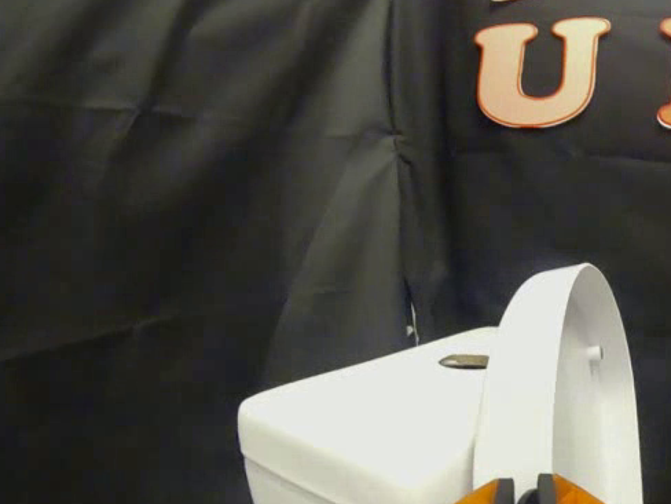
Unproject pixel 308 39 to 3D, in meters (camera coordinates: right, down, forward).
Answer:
(-0.114, -0.545, 0.935)

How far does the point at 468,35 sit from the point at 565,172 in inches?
19.76

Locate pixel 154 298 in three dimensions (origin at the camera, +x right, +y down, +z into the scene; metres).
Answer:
(-0.338, 0.079, 0.769)

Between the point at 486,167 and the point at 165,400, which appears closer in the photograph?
the point at 165,400

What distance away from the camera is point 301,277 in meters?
1.00

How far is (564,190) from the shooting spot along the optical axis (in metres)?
0.87

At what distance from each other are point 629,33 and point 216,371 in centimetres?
117.8

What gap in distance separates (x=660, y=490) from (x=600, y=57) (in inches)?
47.76

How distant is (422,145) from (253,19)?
0.56m

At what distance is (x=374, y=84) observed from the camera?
107.3 cm

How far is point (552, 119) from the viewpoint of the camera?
34.41 inches

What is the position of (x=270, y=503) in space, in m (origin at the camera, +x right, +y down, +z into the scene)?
(-0.055, 0.161, 0.229)

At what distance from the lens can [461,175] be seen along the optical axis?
1054 mm

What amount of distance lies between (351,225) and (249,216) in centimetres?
26.1

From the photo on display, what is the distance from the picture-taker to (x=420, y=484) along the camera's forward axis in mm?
154

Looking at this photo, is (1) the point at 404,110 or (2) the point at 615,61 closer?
(2) the point at 615,61

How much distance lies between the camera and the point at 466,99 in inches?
40.17

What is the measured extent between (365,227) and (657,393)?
0.81 metres

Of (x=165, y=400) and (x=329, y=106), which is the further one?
(x=329, y=106)

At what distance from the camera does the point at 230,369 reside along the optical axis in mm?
874

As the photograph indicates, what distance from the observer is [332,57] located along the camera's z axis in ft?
3.24
